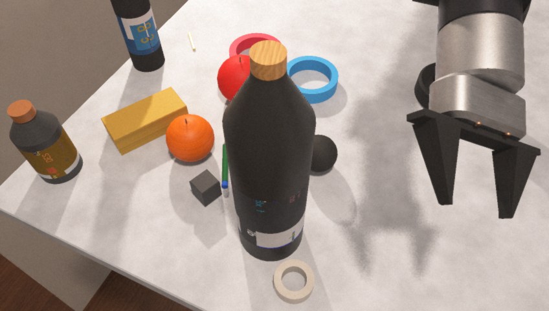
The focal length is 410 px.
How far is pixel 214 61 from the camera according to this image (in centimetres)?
78.3

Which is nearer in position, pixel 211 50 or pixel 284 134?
pixel 284 134

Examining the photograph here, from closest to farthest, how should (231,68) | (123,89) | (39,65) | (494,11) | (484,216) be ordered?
(494,11), (484,216), (231,68), (123,89), (39,65)

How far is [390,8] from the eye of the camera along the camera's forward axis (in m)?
0.888

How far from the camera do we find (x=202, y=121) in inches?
24.06

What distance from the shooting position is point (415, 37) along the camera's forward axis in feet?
2.716

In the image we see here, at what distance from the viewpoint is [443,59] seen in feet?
1.098

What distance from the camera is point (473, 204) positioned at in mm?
597

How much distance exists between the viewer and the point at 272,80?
326mm

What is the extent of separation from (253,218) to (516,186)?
0.256 m

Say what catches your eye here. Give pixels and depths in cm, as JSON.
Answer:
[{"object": "box", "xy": [144, 120], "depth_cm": 64.2}, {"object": "bottle", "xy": [269, 155], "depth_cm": 35.8}]

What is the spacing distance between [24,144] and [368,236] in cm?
47.6

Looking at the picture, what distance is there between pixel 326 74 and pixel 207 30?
0.271 meters

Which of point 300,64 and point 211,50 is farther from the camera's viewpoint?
point 211,50

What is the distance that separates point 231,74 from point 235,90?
0.027 m

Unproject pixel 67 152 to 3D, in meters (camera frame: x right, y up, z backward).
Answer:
(-0.299, 0.004, -0.593)

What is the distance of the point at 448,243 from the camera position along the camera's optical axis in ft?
1.839

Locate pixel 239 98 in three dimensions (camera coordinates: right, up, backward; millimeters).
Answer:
(-30, 49, -353)
